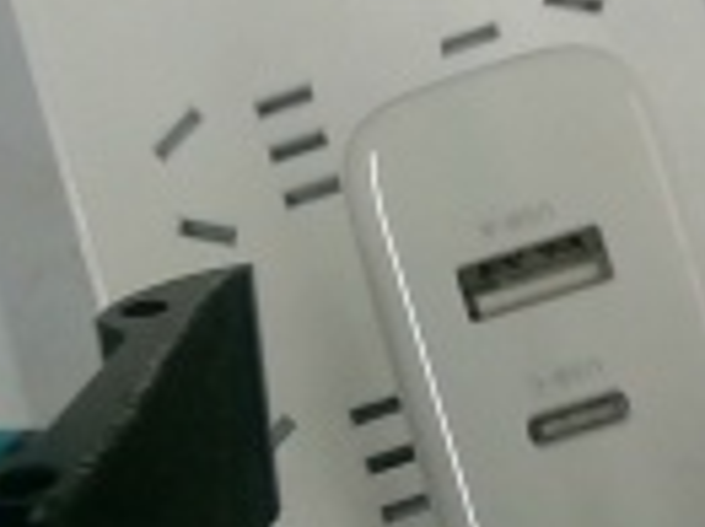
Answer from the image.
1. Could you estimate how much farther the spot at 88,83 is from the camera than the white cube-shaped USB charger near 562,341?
Taking the white cube-shaped USB charger near 562,341 as the reference, the spot at 88,83 is farther away by 2.2 centimetres.
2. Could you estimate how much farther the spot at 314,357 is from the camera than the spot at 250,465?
Taking the spot at 250,465 as the reference, the spot at 314,357 is farther away by 4.3 centimetres.
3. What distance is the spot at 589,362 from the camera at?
Looking through the camera, the spot at 589,362 is about 14.0 centimetres away.
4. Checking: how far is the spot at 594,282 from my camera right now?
The distance from the camera to the spot at 594,282 comes out to 14.2 centimetres.
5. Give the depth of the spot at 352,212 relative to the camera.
The camera is separated from the spot at 352,212 by 15.1 centimetres.
